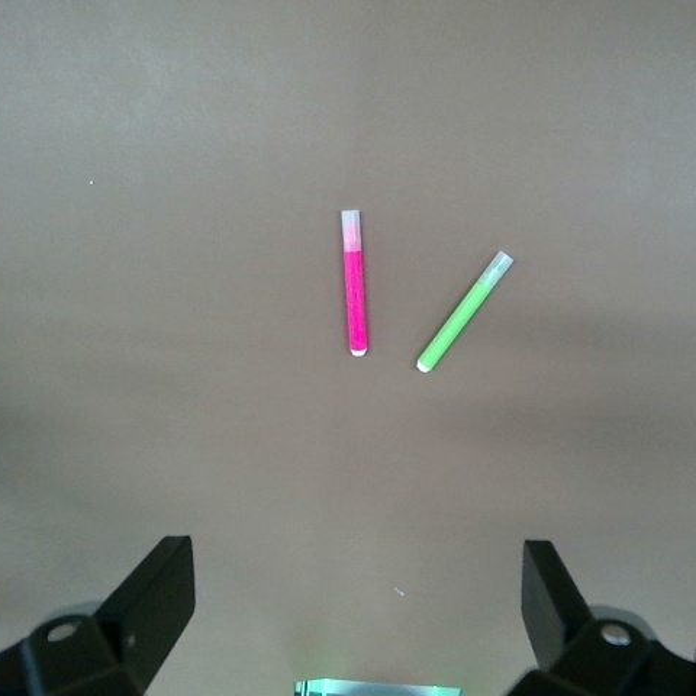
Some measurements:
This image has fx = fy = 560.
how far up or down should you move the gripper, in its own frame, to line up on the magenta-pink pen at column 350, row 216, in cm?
The up/down move of the end effector in its own frame that lines it up with the magenta-pink pen at column 350, row 216 is 14cm up.

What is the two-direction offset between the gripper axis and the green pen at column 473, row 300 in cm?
8cm right and 6cm up to line up with the green pen at column 473, row 300.

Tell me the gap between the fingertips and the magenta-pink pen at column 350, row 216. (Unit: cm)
I'd put it at 38cm.

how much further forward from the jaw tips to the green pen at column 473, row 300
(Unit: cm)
About 36cm.

